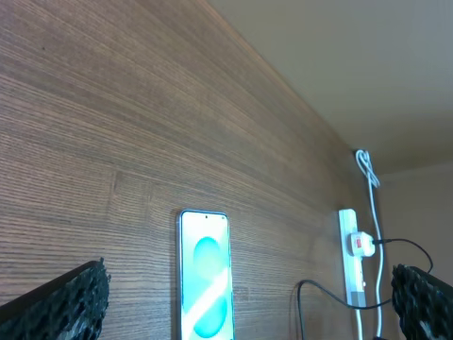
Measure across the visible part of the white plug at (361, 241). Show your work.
Physical span ≈ 4.9 cm
Edges: (360, 232), (364, 256)
Span in pixels = √((364 - 360)² + (256 - 232)²) = 24 px
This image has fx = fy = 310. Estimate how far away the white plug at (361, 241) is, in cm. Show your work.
Depth = focal length × physical span / span in pixels = 310 × 4.9 / 24 = 63.3 cm
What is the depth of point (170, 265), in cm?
27.8
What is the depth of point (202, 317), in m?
0.286
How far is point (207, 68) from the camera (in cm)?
39.2
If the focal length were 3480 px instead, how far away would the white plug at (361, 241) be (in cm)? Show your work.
Depth = focal length × physical span / span in pixels = 3480 × 4.9 / 24 = 710.5 cm
